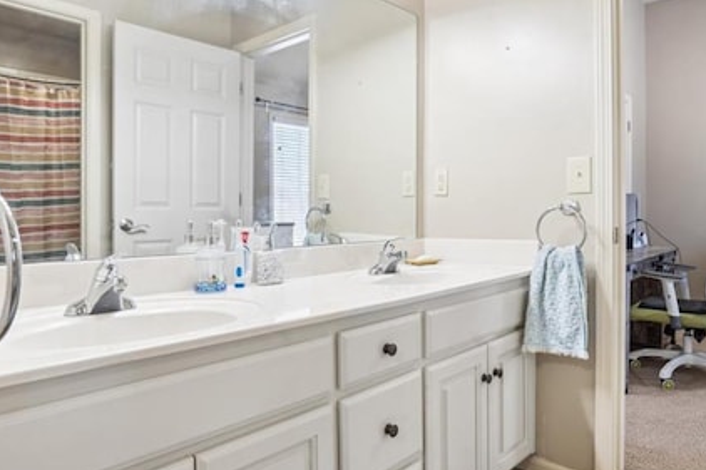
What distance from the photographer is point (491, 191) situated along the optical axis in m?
1.91

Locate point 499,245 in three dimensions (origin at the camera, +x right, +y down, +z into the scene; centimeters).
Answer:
(58, 4, 188)

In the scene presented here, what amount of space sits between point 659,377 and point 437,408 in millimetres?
2027

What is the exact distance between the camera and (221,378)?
93 cm

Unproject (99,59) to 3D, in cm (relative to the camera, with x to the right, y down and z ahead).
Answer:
(-64, -45, 133)

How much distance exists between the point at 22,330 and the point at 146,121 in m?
0.62

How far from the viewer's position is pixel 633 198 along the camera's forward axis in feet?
10.6

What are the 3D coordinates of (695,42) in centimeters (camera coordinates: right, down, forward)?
(309, -174, 404)

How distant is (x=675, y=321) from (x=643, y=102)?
103 inches

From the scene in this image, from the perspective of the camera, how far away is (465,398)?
144cm

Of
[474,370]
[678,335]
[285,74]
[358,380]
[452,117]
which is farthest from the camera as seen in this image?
[678,335]

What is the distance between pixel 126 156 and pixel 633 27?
174 inches

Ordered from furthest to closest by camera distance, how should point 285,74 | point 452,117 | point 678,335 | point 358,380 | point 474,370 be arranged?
point 678,335 > point 452,117 > point 285,74 > point 474,370 > point 358,380

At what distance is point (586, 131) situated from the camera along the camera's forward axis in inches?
63.6

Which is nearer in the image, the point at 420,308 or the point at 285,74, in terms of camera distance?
the point at 420,308

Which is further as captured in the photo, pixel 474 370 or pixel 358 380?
pixel 474 370

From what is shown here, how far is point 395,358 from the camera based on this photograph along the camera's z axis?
49.0 inches

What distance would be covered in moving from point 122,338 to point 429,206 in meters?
1.33

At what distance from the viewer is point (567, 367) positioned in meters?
1.70

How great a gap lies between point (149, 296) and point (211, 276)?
0.53 feet

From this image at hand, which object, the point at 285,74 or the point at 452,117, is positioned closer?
the point at 285,74

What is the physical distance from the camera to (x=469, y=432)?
145 cm

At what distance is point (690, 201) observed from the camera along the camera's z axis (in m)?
4.12
